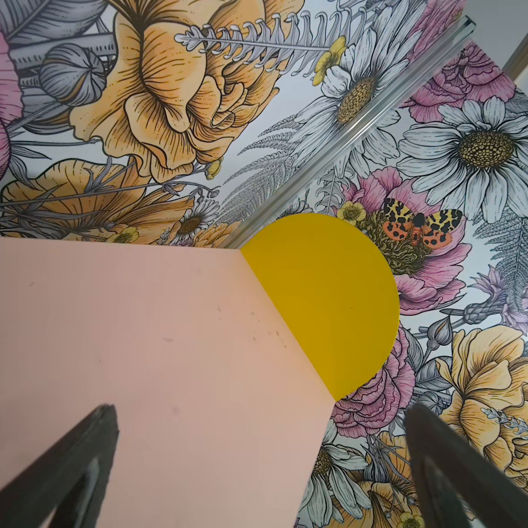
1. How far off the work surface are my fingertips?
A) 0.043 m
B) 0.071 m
B
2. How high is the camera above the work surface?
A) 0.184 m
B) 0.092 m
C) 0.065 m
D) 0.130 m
D
